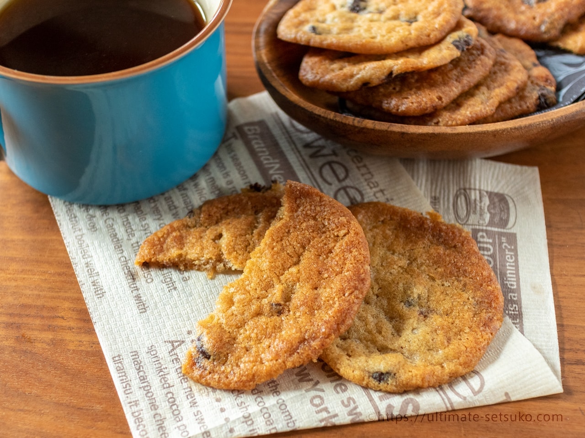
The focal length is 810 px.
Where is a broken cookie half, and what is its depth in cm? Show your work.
Position in the image: (273, 284)
Edges: (204, 384), (333, 200)
Size in the image = sqrt((333 - 204)^2 + (384 - 200)^2) = 225 px
Real size ≈ 7.5 cm
Depth = focal length * real size / size in the image = 810 * 7.5 / 225 = 27.0 cm
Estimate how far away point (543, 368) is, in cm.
26.8
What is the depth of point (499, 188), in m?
0.322
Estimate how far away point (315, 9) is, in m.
0.329
